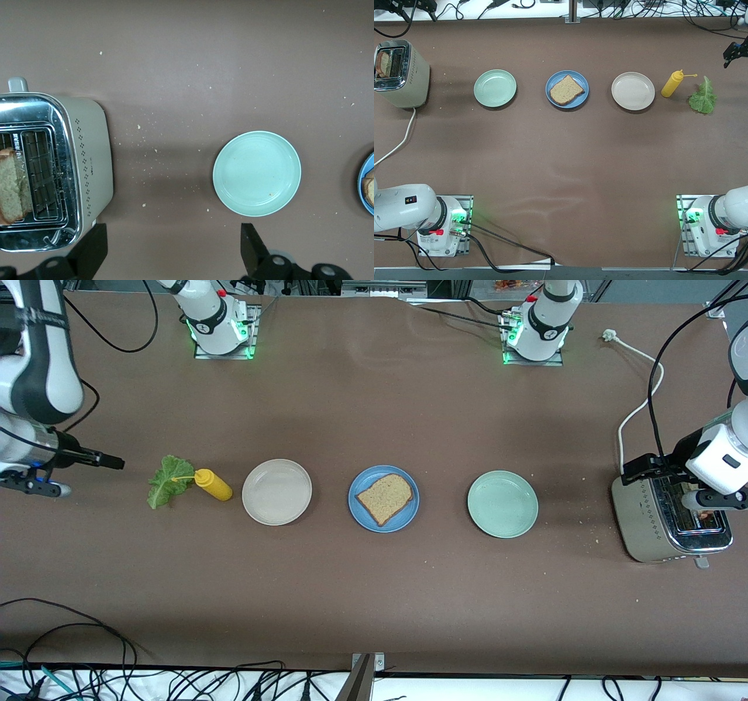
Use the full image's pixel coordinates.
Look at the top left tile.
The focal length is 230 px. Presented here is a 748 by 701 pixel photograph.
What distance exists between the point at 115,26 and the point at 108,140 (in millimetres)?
246

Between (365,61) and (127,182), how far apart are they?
1.966 ft

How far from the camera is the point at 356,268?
0.567 meters

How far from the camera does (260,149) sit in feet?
1.684

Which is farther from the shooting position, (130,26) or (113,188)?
(113,188)

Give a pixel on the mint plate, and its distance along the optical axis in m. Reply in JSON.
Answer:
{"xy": [257, 173], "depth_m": 0.523}

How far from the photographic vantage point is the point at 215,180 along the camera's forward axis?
0.508 m

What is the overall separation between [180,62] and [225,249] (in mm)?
457

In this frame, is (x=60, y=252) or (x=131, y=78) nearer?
(x=131, y=78)

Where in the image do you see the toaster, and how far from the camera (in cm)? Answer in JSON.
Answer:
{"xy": [53, 173], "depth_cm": 33.4}

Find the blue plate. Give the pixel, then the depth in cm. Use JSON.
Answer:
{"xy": [363, 186], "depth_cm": 51.7}

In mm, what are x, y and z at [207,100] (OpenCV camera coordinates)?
(42, -93, 503)

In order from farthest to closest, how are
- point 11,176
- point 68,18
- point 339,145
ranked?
point 339,145 → point 68,18 → point 11,176

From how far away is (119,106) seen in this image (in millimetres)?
502

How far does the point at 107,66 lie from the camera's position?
1.606ft

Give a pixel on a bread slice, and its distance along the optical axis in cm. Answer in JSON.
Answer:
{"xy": [11, 186], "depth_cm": 32.5}

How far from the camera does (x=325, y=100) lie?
1.659ft

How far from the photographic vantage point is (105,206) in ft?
1.596

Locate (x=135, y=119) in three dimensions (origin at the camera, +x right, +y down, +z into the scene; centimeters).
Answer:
(-12.0, -5.2, 50.6)

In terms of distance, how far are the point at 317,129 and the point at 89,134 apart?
0.485 meters

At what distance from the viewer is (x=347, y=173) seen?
0.531 metres
